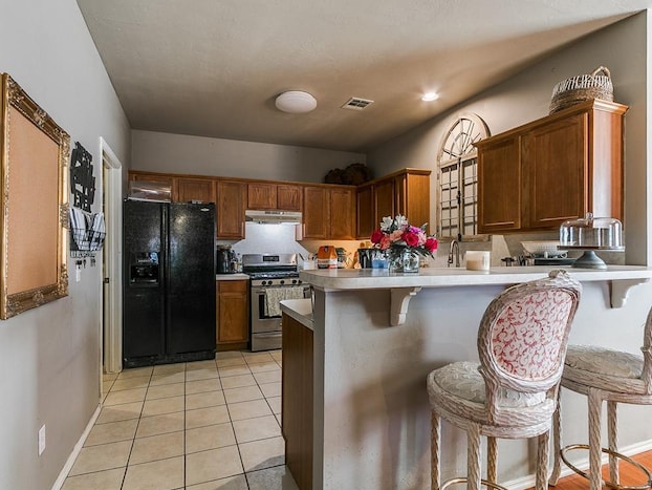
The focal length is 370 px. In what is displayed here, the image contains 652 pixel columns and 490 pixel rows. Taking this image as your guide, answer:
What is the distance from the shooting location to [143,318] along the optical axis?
403 cm

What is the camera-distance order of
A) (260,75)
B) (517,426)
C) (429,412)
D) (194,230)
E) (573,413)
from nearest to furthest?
(517,426)
(429,412)
(573,413)
(260,75)
(194,230)

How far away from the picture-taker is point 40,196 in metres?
1.73

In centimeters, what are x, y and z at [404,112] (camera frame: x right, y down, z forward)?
(90, -152, 425)

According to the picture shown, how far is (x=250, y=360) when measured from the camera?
428 cm

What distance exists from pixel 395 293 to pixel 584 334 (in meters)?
1.37

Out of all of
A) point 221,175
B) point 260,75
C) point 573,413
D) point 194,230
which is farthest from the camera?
point 221,175

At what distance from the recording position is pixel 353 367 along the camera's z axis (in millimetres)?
1724

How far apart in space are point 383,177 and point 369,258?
2981 millimetres

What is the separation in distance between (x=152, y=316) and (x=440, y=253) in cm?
329

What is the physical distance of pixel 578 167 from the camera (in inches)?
94.0

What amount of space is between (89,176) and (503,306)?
2695mm

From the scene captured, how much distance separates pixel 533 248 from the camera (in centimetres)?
293

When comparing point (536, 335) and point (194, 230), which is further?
point (194, 230)

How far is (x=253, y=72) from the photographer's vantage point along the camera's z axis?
327 centimetres

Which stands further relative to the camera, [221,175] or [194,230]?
[221,175]

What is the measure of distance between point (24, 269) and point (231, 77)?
244 cm

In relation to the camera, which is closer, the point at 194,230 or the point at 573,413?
the point at 573,413

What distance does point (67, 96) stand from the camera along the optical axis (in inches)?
84.8

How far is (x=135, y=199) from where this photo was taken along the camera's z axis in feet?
13.3

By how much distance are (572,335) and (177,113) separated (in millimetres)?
4316

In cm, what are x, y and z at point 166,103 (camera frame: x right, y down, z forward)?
(-171, -152, 397)

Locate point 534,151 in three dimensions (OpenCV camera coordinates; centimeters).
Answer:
(150, -67, 267)
